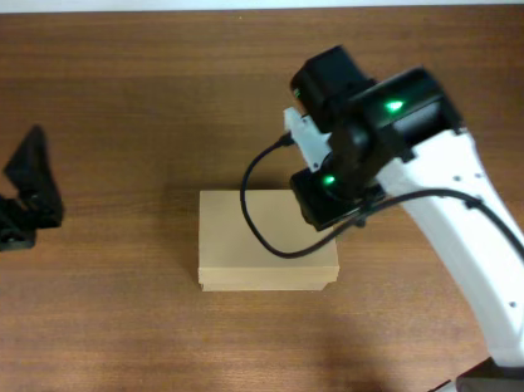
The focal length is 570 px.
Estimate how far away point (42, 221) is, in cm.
48.4
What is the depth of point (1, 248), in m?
0.48
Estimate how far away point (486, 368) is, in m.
0.47
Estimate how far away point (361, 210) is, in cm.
61.6
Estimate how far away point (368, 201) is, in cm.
61.4
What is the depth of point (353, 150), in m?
0.46
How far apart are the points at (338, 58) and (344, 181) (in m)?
0.12
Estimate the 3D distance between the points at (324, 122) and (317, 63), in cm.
5.6
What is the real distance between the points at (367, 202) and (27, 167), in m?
0.35
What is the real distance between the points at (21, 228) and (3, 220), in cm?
1.6
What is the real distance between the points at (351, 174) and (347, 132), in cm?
8.8
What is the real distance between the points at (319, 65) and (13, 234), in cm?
30.3
